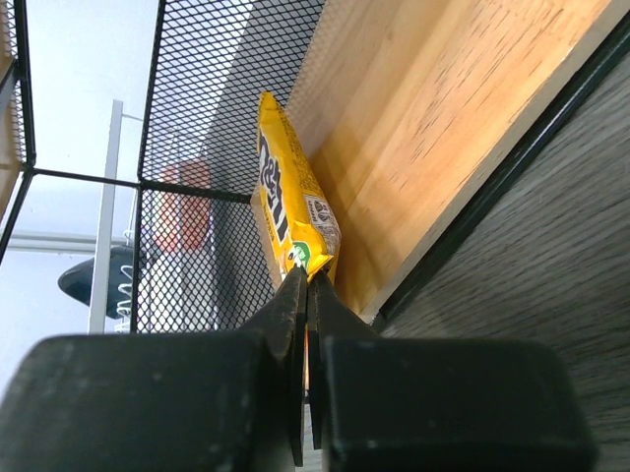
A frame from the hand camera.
In camera coordinates, the point at x=532, y=37 has a depth of 10.1 cm.
The depth of the point at x=427, y=19 is 13.6 cm.
Checking the point at x=537, y=301 against the point at x=262, y=226, the farther from the camera turns out to be the point at x=262, y=226.
In camera coordinates, the point at x=254, y=294 has a depth of 31.5 cm.
In the real scene, the point at x=254, y=294 and the point at x=262, y=226 are separated by 7.6 cm, point to point.
Looking through the camera, the point at x=523, y=108 is about 10.2 cm away.
The point at x=200, y=202 has a depth from the camera of 38.7 cm.
